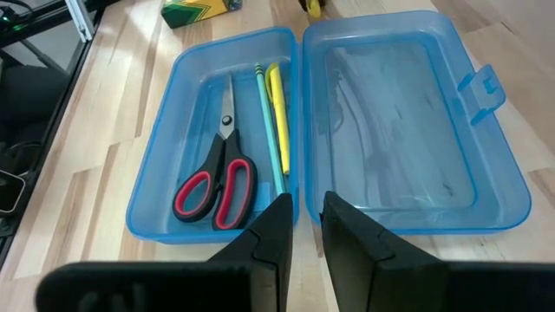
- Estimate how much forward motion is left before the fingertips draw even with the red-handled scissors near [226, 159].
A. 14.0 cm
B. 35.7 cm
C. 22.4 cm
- A.
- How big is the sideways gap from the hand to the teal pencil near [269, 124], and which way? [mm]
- 19 mm to the left.
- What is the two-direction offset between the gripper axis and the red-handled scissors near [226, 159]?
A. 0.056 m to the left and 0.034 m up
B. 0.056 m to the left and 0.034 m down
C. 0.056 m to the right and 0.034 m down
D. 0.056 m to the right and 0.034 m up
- B.
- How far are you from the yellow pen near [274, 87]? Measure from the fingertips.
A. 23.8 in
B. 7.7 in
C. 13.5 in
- B.
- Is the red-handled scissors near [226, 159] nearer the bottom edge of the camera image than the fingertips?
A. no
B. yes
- A.
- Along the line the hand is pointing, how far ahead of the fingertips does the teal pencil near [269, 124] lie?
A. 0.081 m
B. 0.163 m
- B.
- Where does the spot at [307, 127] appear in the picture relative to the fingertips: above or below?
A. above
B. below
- A.
